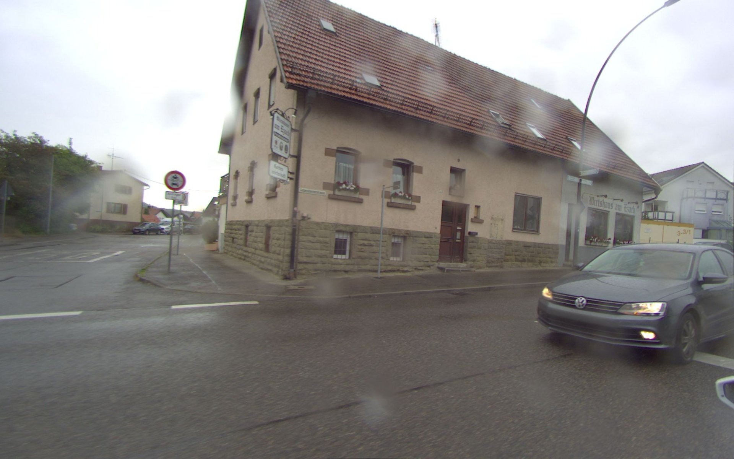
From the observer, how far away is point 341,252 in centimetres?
1200

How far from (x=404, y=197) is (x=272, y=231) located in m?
4.53

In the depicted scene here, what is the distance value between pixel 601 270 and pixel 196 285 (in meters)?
8.60

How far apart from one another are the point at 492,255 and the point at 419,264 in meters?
3.71

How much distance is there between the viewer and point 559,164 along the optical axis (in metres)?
17.5

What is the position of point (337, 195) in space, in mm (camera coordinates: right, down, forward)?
(-1000, -1099, 11601)

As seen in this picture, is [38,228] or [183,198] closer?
[183,198]

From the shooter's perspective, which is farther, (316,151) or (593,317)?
(316,151)

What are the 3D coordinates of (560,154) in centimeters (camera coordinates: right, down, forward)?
(831, -327, 1644)

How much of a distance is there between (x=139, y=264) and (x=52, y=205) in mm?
23424

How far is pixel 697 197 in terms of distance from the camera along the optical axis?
4413cm

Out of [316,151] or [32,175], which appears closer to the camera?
[316,151]

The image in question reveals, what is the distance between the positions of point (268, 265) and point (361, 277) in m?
2.96

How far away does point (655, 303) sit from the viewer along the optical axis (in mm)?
4624

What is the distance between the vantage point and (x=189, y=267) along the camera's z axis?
12353 millimetres

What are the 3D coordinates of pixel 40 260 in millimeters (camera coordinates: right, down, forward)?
(-12241, 1011, 13997)

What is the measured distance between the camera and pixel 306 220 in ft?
36.6

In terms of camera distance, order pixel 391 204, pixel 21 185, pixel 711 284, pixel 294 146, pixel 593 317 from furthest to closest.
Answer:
pixel 21 185 > pixel 391 204 > pixel 294 146 > pixel 711 284 > pixel 593 317

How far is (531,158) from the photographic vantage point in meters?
16.4

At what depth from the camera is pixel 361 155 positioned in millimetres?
12098

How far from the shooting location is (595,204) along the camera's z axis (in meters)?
19.1

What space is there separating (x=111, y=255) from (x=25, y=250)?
4.08m

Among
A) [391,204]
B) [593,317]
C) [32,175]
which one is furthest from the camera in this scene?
[32,175]
